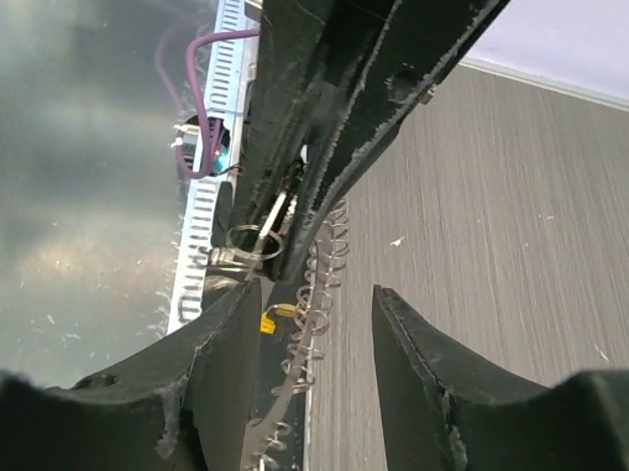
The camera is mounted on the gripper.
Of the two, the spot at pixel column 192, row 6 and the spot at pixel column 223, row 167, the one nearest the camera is the spot at pixel column 223, row 167.
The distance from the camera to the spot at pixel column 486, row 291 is 574mm.
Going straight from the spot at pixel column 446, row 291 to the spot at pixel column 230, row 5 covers 463mm.
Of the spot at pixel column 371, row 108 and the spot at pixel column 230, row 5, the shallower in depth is the spot at pixel column 371, row 108.
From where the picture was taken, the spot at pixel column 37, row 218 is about 462mm away.
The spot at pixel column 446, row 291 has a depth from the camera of 559mm.
